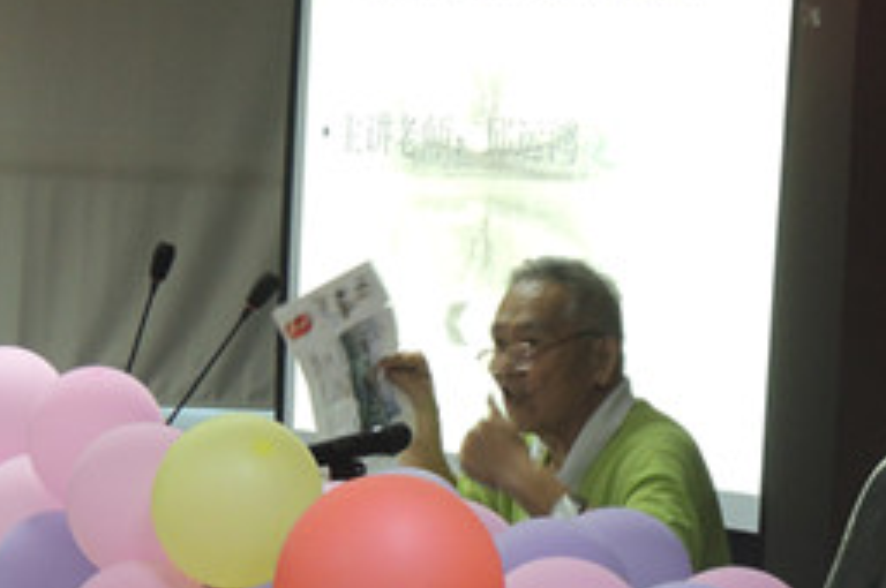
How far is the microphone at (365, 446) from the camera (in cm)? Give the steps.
Edge pixels: (315, 462), (411, 440)
True size across the view ≈ 14.9 cm
Apparent size = √((411 − 315)² + (462 − 440)²) = 98 px
Focal length ≈ 3090 px
Depth = focal length × true size ÷ apparent size = 3090 × 14.9 ÷ 98 = 469.8 cm
